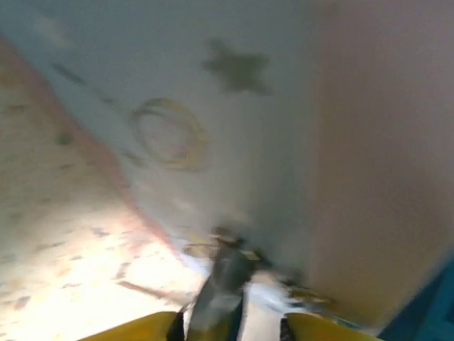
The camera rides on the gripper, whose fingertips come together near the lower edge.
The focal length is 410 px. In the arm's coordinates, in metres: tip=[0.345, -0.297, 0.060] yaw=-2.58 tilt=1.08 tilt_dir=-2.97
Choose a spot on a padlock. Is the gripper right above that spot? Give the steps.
Padlock: pixel (215, 310)
Where the gripper would land: (221, 327)
Offset right in the image: about 0.000 m
Offset up in the image: about 0.004 m
Image right, in the arm's axes = (cos(yaw), sin(yaw)) = (cos(-2.58), sin(-2.58)) = (-0.846, -0.533)
Image up, in the arm's axes = (-sin(yaw), cos(yaw)) = (0.533, -0.846)
Move = offset right * image right + offset up * image up = 0.000 * (-0.846, -0.533) + 0.004 * (0.533, -0.846) = (0.002, -0.003) m
Goal = tip + move = (0.345, -0.297) + (0.002, -0.003) = (0.347, -0.300) m
Length of the move = sqrt(0.002^2 + (-0.003)^2) = 0.004 m
Lined up (within 0.02 m)? 0.004 < 0.02, so yes
